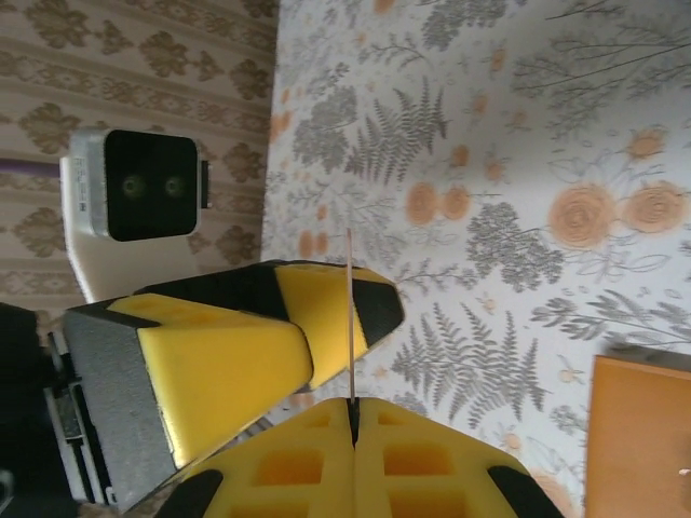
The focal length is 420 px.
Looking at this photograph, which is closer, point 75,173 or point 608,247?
point 75,173

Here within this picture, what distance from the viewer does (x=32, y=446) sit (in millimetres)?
139

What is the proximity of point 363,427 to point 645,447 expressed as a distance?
8.97 inches

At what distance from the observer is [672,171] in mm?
231

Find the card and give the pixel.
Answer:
(349, 313)

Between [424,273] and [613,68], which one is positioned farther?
[424,273]

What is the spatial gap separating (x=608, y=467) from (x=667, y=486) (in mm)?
28

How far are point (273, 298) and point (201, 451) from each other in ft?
0.304

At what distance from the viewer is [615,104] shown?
0.256 m

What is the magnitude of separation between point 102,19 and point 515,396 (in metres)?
0.705

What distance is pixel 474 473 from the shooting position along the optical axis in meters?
0.061

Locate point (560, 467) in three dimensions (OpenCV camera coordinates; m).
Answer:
(0.140, 0.137, 0.274)

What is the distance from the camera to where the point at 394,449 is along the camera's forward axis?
0.231 feet

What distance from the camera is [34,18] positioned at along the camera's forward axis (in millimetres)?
549

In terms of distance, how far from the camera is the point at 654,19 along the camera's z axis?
24.1 cm

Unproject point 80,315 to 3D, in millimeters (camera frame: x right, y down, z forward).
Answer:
(-73, 15, 113)

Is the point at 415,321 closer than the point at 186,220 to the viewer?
No

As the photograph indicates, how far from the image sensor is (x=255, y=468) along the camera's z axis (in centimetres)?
6.5
